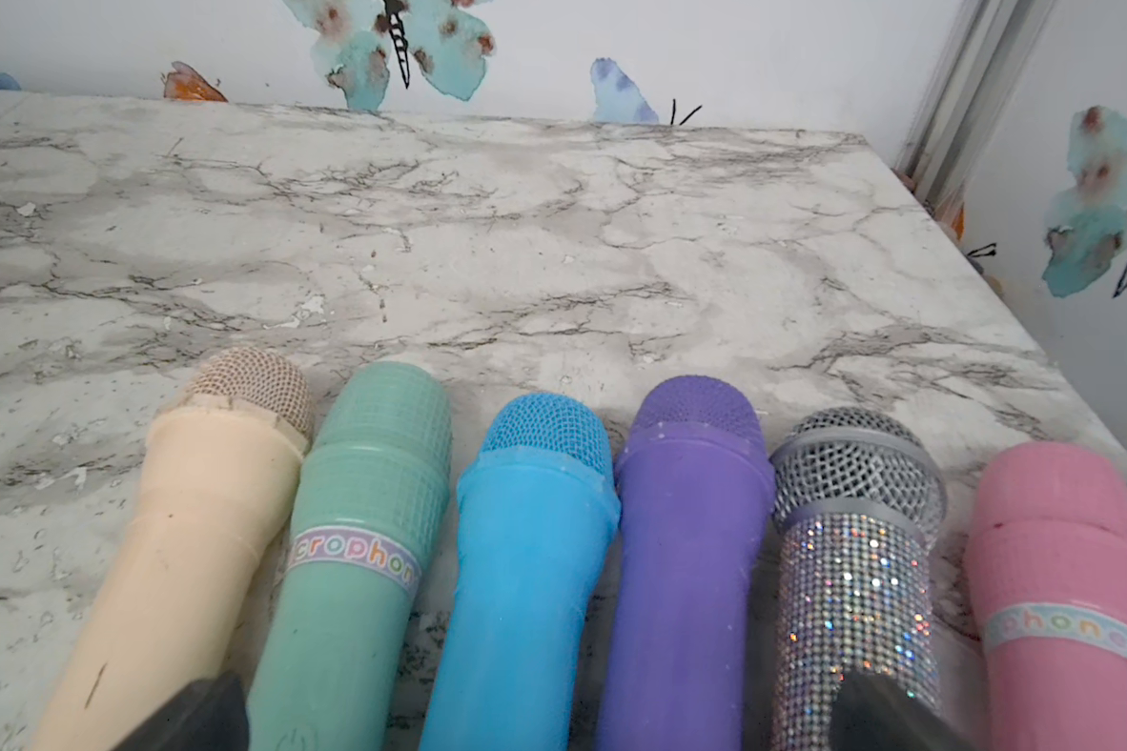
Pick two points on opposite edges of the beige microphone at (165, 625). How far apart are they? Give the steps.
Physical size ≈ 3.3 cm
Edges: (98, 598), (226, 651)
Apparent size = sqrt((226 - 98)^2 + (651 - 598)^2) = 139 px
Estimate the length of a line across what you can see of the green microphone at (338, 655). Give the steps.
Physical size ≈ 3.2 cm
Edges: (267, 638), (397, 669)
Apparent size = sqrt((397 - 267)^2 + (669 - 638)^2) = 134 px
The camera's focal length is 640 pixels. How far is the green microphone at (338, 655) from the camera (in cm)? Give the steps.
Distance from the camera = focal length * physical size / apparent size = 640 * 3.2 / 134 = 15.3 cm
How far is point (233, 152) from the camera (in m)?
0.396
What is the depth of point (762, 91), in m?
0.451
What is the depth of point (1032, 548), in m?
0.182
